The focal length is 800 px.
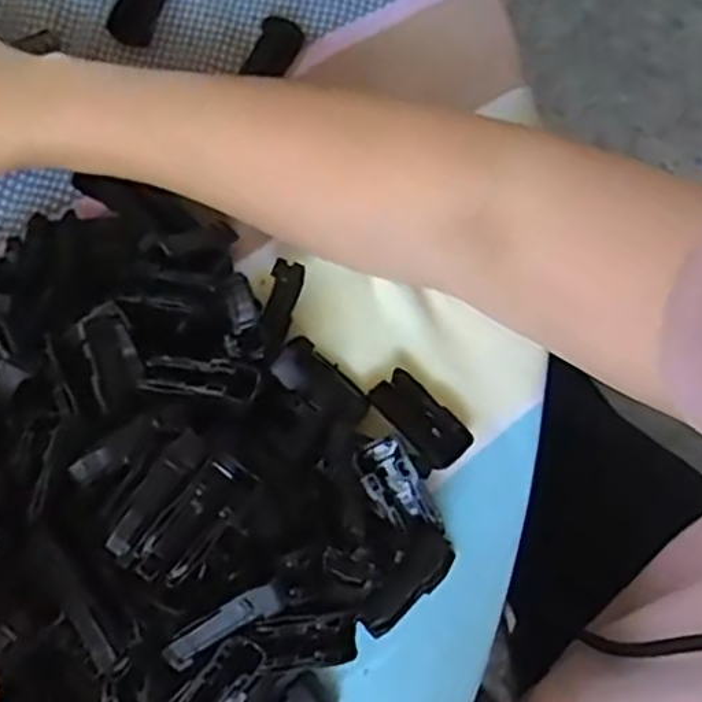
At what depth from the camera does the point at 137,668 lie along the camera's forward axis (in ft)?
0.88

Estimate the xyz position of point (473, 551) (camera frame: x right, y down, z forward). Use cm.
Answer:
(5.3, 8.7, 34.8)

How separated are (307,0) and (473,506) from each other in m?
0.30

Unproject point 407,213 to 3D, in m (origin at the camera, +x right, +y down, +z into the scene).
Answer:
(0.024, -0.058, 0.339)

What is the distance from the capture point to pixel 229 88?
344 mm

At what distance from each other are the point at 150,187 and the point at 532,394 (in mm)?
197

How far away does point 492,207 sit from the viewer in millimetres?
322

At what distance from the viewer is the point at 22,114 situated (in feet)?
1.14

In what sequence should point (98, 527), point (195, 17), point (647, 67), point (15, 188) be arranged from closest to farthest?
point (98, 527)
point (15, 188)
point (195, 17)
point (647, 67)

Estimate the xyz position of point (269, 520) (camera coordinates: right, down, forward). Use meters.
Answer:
(-0.029, 0.061, 0.290)

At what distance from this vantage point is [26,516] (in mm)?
263

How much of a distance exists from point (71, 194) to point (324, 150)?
5.62 inches

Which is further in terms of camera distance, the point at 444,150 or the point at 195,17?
the point at 195,17

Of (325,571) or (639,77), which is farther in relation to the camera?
(639,77)

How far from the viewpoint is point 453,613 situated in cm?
33.9

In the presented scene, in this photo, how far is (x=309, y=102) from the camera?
1.103 ft

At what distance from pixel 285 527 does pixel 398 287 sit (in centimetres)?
13.1

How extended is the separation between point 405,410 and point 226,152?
0.14 m

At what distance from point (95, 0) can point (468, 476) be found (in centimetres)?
33.2

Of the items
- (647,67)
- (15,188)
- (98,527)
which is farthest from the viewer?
(647,67)

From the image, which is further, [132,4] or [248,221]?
[132,4]

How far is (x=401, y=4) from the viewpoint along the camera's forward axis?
17.63 inches

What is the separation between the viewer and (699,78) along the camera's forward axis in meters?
1.42
